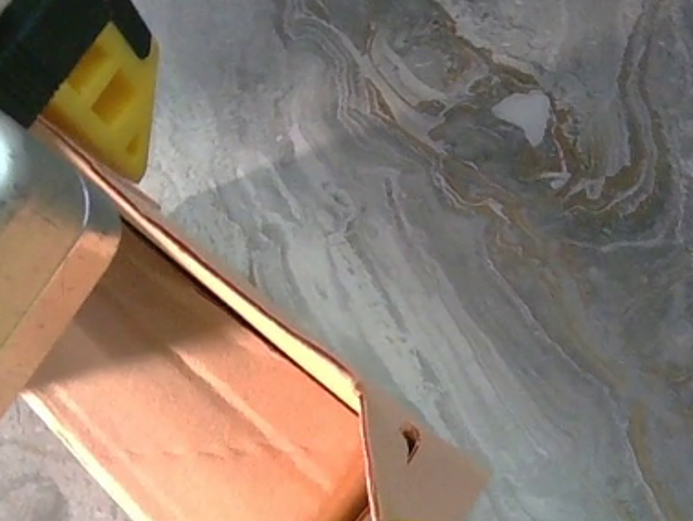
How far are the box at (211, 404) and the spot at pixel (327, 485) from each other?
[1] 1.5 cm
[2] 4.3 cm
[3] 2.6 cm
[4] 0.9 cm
3
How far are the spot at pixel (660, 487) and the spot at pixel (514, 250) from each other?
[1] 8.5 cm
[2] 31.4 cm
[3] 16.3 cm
1
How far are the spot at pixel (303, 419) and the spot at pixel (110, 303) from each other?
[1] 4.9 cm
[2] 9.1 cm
1
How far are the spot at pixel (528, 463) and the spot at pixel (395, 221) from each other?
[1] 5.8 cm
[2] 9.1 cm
2
